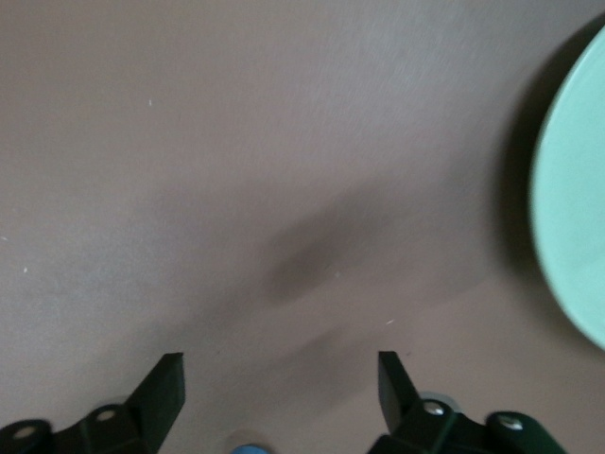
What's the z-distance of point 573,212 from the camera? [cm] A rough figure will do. 19
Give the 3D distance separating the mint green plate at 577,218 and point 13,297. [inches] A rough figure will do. 12
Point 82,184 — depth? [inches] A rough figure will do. 8
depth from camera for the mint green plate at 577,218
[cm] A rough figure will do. 19
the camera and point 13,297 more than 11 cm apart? Yep.
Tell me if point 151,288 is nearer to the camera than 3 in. Nope.
